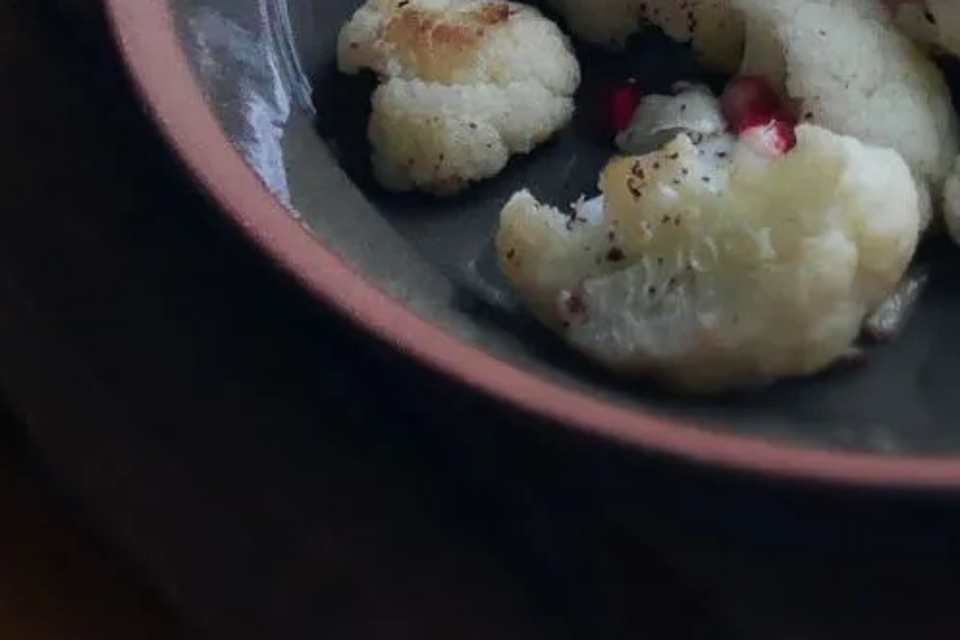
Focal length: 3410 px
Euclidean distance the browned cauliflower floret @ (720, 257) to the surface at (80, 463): 10.6 centimeters
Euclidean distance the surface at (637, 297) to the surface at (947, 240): 5.1 centimeters
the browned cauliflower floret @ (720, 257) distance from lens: 50.0 centimeters
